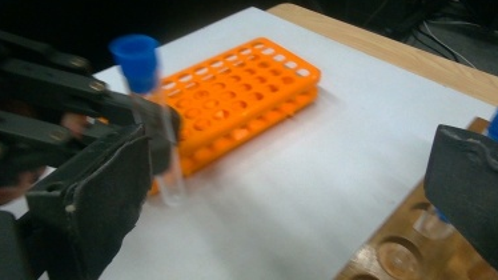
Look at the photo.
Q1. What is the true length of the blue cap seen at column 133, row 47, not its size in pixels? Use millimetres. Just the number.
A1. 22

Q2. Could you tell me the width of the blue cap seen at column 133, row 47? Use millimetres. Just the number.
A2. 13

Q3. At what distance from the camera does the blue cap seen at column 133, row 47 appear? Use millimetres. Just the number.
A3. 110

